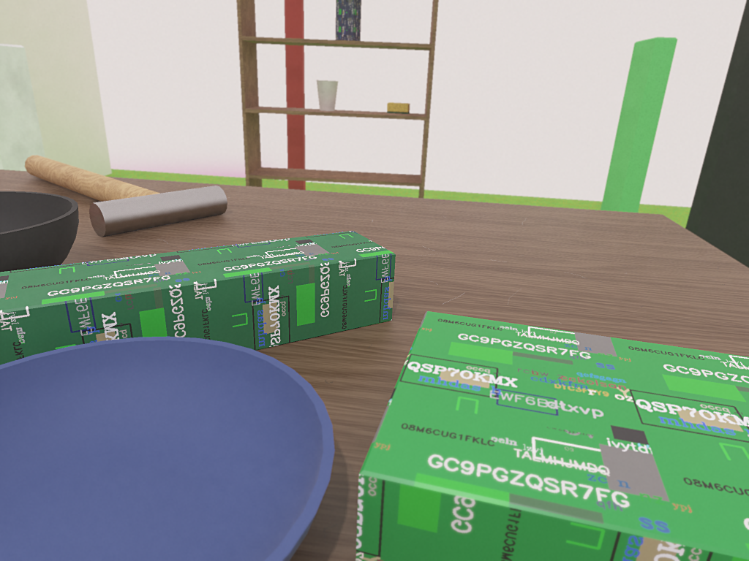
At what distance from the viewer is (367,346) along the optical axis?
0.844ft

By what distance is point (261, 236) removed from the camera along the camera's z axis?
42.5cm

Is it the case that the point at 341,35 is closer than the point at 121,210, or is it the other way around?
the point at 121,210

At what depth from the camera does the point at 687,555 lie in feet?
0.372

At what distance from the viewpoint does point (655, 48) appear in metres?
1.264

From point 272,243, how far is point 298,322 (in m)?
0.050

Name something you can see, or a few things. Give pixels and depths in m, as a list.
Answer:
- hammer (132,208): 0.410 m

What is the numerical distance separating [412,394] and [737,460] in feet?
0.293

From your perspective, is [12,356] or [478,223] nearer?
[12,356]

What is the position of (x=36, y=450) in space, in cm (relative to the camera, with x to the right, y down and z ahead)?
(-10.9, 5.5, 16.7)

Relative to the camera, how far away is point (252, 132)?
209.6cm

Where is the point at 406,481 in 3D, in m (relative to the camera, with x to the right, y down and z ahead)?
(0.008, 0.049, 0.127)

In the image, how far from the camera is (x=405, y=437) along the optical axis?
0.142 m

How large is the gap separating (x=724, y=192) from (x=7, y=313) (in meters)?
1.734

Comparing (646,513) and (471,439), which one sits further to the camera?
(471,439)

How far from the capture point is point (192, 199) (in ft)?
1.470

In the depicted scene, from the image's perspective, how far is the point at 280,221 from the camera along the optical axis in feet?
1.540
